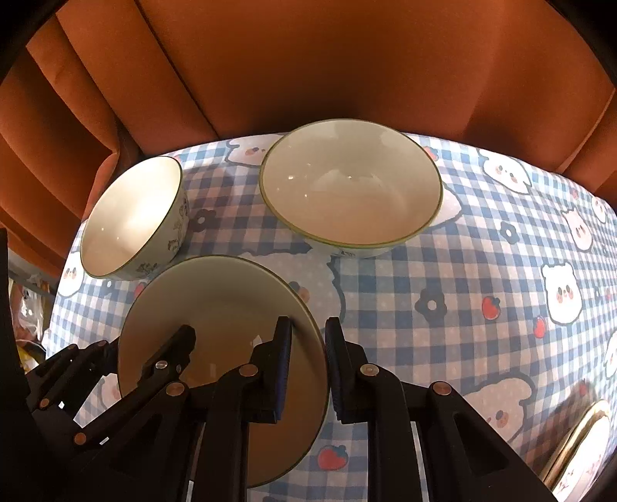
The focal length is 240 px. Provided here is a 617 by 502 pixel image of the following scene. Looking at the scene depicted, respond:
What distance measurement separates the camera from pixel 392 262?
19.2cm

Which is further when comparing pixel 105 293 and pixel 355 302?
pixel 105 293

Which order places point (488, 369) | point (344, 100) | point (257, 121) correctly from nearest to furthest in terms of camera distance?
point (488, 369) → point (344, 100) → point (257, 121)

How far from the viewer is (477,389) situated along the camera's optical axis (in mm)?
138

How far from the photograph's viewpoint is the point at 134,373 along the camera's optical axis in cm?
10.5

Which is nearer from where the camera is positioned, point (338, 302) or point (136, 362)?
point (136, 362)

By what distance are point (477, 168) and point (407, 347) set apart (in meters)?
0.25

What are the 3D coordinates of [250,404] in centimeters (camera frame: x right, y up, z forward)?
(-1.7, -4.3, 6.3)

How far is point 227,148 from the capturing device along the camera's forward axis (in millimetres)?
274

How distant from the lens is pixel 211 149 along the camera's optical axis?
277mm

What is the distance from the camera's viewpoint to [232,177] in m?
0.25

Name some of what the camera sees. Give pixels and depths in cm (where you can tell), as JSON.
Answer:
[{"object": "round table", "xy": [463, 251], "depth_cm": 19.0}, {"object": "gold-rimmed dish", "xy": [579, 444]}]

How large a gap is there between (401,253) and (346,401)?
0.513 feet

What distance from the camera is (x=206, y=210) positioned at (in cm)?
23.4

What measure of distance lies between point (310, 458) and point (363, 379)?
122 millimetres

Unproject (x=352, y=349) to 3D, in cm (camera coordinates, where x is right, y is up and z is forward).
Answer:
(1.8, -3.4, 9.1)

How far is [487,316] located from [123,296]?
14.18 inches

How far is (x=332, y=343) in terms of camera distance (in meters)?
0.10
